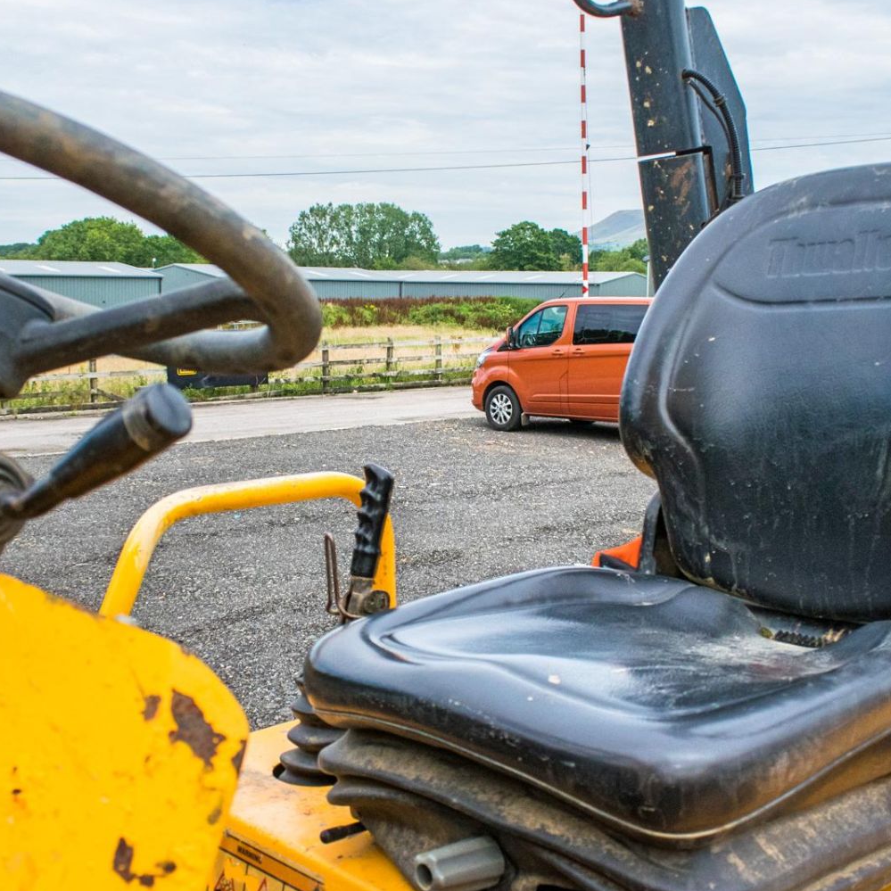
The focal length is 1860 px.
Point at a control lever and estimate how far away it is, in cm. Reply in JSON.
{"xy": [105, 451], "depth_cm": 99.7}
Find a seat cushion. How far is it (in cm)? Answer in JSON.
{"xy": [643, 695], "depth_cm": 139.7}
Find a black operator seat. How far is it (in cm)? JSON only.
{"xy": [762, 516], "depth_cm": 177.5}
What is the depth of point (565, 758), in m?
1.295
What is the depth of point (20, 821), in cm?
101.6
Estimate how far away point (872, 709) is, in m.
1.373
